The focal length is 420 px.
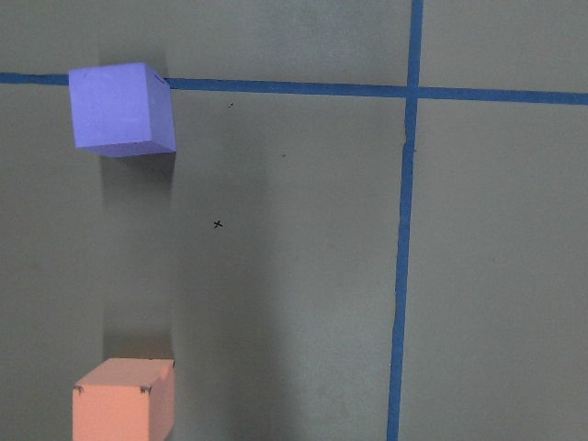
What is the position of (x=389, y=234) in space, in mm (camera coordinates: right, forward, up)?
(83, 375, -14)

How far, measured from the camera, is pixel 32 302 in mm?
388

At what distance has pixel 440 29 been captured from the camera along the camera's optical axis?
1.214ft

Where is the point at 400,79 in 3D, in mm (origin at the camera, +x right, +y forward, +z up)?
(92, 372, 122)

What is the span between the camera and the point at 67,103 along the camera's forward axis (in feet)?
1.256

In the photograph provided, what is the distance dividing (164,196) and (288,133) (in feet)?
0.406

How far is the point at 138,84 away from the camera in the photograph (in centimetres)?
31.9

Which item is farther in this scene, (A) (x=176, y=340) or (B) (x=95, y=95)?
(A) (x=176, y=340)

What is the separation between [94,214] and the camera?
0.384 m

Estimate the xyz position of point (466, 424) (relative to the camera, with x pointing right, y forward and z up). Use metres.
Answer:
(0.152, 0.377, -0.182)

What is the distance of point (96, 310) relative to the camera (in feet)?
1.267

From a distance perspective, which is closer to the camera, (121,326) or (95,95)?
(95,95)

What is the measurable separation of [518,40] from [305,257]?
265mm

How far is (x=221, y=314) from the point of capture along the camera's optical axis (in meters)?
0.382

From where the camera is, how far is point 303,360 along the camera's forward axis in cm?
38.0

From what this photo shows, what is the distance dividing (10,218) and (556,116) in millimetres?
495

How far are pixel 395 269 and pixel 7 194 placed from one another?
0.358m

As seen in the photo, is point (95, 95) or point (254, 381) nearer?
point (95, 95)

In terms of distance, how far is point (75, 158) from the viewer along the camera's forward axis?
1.259 ft

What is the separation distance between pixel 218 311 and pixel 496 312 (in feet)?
0.809

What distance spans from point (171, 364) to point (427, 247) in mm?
249
